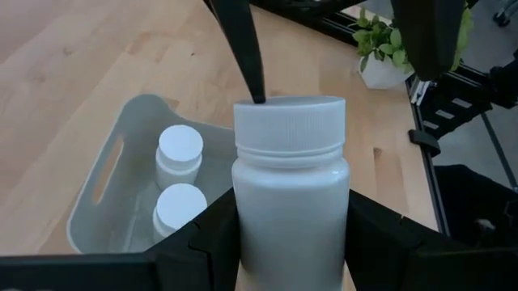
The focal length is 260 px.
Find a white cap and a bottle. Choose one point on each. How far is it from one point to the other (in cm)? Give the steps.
White cap: at (290, 126), depth ≈ 7.3 cm
Bottle: at (290, 168), depth ≈ 7.5 cm
Gap in the image plane ≈ 1.2 cm
Depth gap = 7.5 - 7.3 = 0.2 cm
Total distance = sqrt(gap in the image plane^2 + depth gap^2) = sqrt(1.2^2 + 0.2^2) = 1.2 cm
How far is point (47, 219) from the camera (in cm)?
22.6
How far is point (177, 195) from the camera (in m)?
0.196
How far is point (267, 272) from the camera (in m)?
0.083
